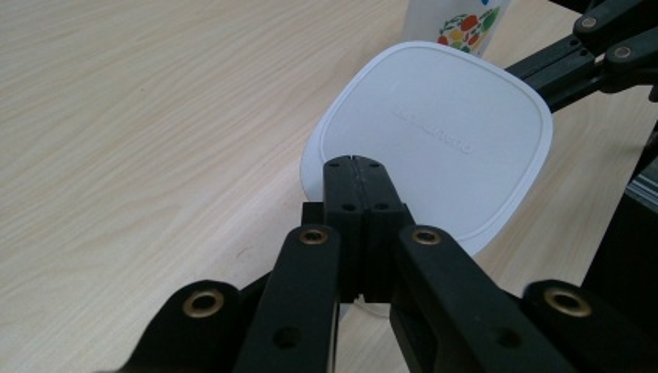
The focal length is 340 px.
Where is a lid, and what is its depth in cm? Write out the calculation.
Pixel: (432, 112)
Edges: (330, 107), (536, 176)
Apparent size = √((536 − 330)² + (176 − 107)²) = 217 px
Actual size ≈ 7.2 cm
Depth = focal length × actual size / apparent size = 340 × 7.2 / 217 = 11.3 cm
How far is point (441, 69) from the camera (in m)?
0.115
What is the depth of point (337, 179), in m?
0.100
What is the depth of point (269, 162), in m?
0.261
